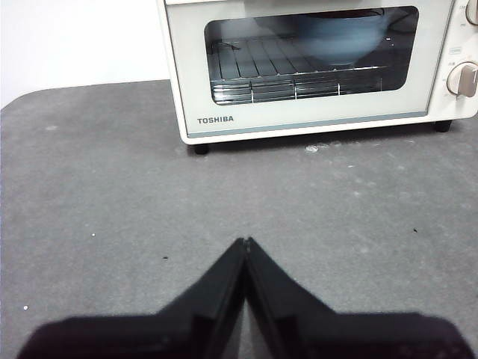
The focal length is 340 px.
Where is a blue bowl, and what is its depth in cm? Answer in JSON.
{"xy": [339, 41], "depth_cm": 35.8}
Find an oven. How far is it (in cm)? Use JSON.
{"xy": [316, 78], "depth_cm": 37.8}
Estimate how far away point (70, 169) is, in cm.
41.9
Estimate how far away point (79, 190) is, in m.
0.38
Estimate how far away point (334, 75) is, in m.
0.38
